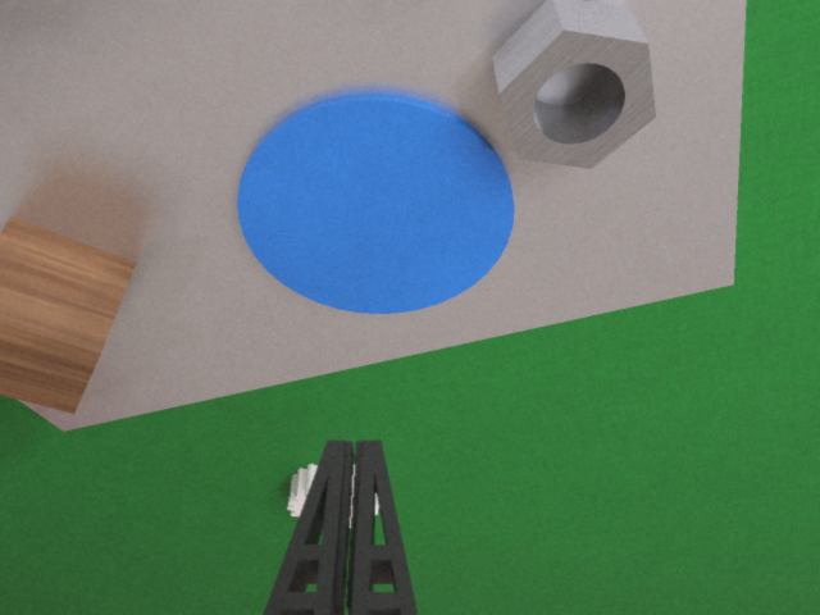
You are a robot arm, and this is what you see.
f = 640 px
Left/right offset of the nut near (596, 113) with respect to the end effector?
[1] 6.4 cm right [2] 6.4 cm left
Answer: 1
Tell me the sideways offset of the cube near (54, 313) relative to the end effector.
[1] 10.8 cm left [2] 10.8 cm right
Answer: 1
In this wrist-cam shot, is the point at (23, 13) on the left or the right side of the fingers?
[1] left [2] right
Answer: 1
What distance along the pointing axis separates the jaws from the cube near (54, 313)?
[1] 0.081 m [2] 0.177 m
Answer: 1
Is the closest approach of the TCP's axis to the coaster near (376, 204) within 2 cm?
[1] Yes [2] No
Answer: 2
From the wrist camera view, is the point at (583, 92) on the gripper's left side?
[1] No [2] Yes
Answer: 1
